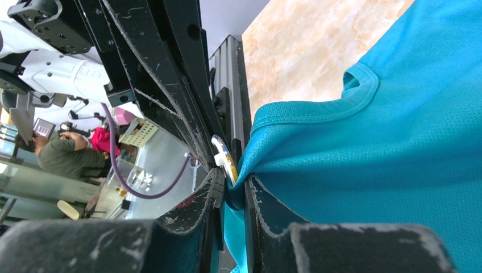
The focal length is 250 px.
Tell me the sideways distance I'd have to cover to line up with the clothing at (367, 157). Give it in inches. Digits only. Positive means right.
3.2
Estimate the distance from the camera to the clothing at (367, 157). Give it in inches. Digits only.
5.9
